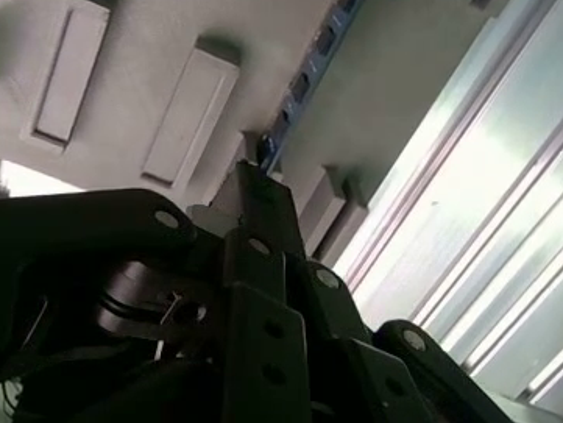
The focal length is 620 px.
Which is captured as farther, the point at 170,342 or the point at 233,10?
the point at 233,10

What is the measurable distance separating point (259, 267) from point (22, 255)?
45mm

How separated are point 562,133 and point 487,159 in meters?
0.03

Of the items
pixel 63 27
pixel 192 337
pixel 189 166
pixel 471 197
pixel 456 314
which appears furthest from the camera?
pixel 456 314

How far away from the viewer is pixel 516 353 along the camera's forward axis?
1.025ft

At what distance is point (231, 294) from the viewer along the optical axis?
98 millimetres

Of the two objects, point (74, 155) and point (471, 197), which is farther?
point (471, 197)

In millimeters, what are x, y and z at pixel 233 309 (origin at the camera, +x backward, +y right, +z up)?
(-93, -7, -15)

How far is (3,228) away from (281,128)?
14.4 centimetres

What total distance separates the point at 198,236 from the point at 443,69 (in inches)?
5.70

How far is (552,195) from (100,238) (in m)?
0.22

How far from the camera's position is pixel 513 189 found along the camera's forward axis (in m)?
0.27

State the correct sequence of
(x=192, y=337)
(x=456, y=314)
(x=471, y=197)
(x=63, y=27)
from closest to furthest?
(x=192, y=337) → (x=63, y=27) → (x=471, y=197) → (x=456, y=314)

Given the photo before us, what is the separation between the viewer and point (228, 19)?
218 millimetres

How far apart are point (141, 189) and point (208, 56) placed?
108mm

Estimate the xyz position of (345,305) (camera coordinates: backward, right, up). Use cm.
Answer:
(-12.2, 1.2, -1.8)

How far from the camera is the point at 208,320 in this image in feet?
0.33

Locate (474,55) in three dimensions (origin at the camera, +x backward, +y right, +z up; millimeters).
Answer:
(-238, 70, 57)

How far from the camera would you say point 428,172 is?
0.854 ft

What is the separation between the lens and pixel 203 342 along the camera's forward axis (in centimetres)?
9.7

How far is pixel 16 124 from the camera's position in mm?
229

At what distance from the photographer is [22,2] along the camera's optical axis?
0.682 ft

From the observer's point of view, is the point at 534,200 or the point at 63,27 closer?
the point at 63,27
